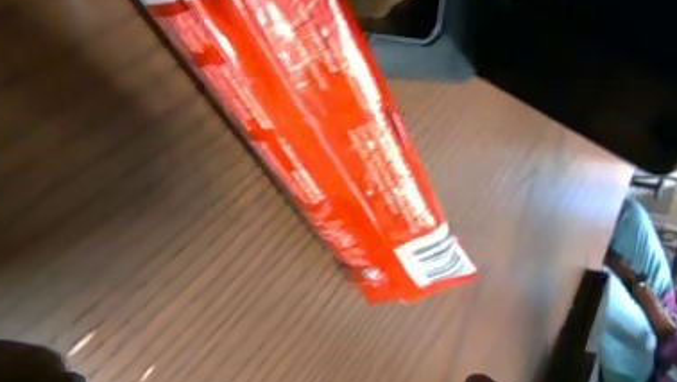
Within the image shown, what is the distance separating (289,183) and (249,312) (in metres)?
0.033

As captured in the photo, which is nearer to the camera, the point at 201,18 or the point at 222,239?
the point at 201,18

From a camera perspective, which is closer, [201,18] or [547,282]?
[201,18]

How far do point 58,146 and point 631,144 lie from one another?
10.7 centimetres

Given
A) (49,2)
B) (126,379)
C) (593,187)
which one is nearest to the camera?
(49,2)

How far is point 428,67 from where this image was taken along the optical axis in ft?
0.459

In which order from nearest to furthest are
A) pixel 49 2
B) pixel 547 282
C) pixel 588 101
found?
1. pixel 49 2
2. pixel 588 101
3. pixel 547 282

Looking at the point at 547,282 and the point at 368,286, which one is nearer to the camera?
the point at 368,286

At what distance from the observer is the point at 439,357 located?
0.257 meters

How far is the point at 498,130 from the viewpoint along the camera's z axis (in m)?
0.281

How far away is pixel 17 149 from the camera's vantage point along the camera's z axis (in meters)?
0.078

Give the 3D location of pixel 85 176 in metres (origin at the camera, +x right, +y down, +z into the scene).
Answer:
(-0.041, -0.002, 0.089)

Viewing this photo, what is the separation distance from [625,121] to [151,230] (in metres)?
0.094

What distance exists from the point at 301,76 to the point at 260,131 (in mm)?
15

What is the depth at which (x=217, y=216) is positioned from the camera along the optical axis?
4.63 inches

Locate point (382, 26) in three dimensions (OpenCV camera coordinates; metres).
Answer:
(0.009, -0.037, 0.133)

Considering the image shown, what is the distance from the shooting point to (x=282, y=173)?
0.120 meters

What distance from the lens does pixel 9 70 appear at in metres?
0.076

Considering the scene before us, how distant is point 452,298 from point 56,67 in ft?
0.679

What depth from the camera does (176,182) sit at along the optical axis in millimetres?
107

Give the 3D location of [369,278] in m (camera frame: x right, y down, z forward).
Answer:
(0.008, 0.023, 0.152)

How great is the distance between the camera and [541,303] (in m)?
0.431

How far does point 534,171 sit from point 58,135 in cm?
31.5
